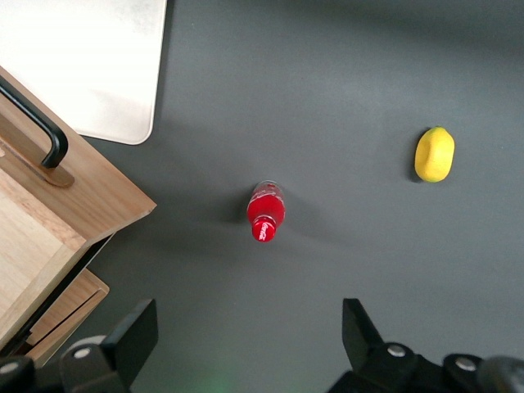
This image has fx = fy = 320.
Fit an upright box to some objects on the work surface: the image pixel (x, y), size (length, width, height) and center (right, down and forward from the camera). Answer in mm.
1. red soda bottle: [266, 206]; [46, 43, 189]; [7, 8, 449] mm
2. yellow lemon: [435, 151]; [82, 44, 50]; [267, -67, 492] mm

